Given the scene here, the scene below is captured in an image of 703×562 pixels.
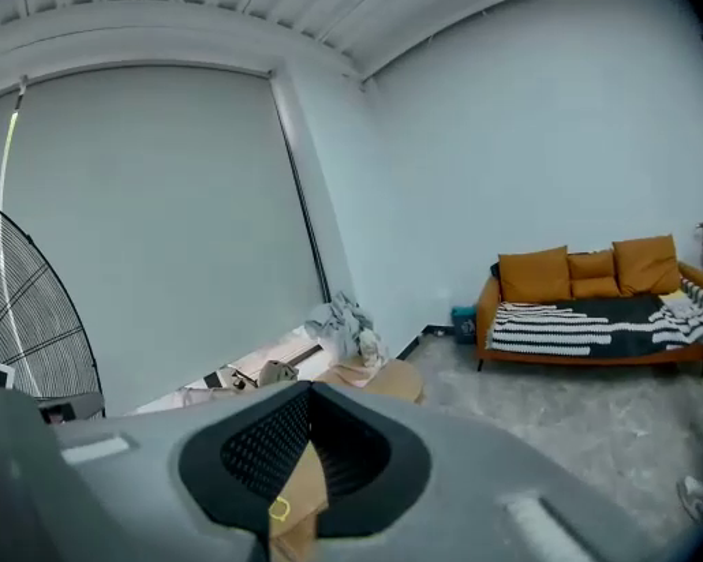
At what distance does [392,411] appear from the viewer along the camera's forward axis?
77 mm

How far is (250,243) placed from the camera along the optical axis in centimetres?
104.6

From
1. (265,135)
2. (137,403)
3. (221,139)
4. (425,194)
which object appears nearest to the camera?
(137,403)

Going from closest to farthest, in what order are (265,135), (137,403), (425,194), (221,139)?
(137,403) < (221,139) < (265,135) < (425,194)

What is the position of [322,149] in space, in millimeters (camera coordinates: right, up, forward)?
(-157, 838, 1177)

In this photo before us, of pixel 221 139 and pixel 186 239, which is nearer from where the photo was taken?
pixel 186 239

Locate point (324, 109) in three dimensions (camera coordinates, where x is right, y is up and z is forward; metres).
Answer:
(-0.148, 1.221, 1.220)

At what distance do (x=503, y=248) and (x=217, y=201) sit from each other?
2002mm

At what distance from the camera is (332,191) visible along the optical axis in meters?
1.21

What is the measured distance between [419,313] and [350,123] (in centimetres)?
178.8

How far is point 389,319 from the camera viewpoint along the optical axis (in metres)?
1.60

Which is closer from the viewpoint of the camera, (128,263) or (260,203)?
(128,263)

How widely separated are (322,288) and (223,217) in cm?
80.1

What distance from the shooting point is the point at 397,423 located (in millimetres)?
68

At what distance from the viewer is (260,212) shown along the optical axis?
3.595 ft

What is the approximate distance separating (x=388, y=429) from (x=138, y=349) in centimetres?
107.8

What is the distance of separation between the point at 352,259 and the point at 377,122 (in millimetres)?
1480

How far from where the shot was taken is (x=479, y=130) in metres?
1.29

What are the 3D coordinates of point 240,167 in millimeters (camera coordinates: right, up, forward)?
(-616, 670, 995)

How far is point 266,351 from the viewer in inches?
48.71

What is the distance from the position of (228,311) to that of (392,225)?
138.4 cm

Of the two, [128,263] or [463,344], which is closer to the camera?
[128,263]

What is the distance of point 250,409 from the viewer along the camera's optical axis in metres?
0.07
